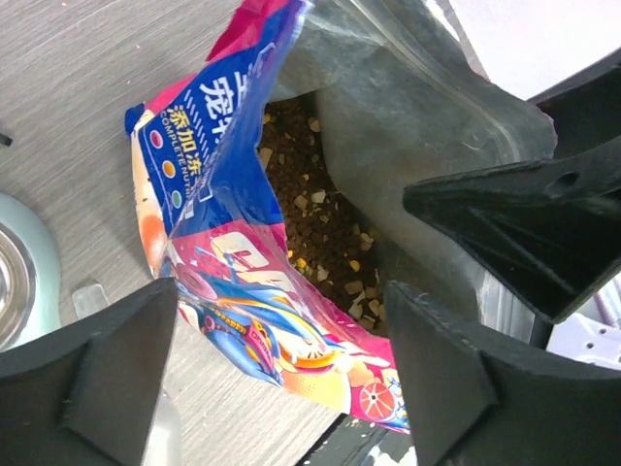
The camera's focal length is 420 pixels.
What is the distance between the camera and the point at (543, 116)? 0.166 meters
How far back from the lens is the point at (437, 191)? 0.177 meters
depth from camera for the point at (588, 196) 0.129 meters
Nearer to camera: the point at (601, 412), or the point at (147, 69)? the point at (601, 412)
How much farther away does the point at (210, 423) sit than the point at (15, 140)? 0.084 meters
